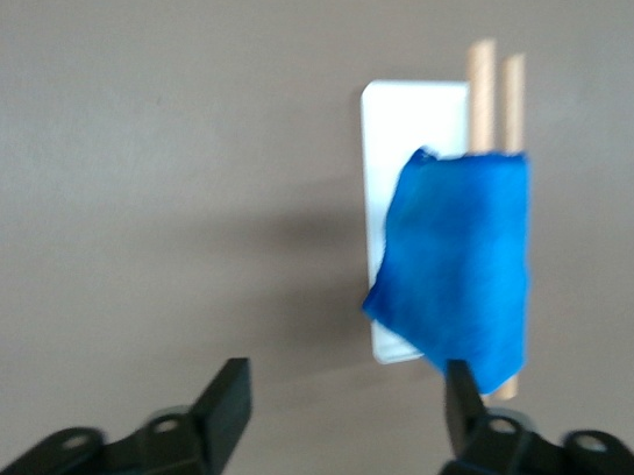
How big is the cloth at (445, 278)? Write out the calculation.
True size: about 14.2 cm
Edges: (443, 371), (449, 158)
Size in the image = sqrt((449 - 443)^2 + (371 - 158)^2) = 213 px
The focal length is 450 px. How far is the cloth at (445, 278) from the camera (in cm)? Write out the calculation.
Distance from the camera = focal length * true size / size in the image = 450 * 14.2 / 213 = 30.0 cm
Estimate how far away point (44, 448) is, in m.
0.103
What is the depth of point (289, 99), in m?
0.367
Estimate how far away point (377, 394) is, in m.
0.412
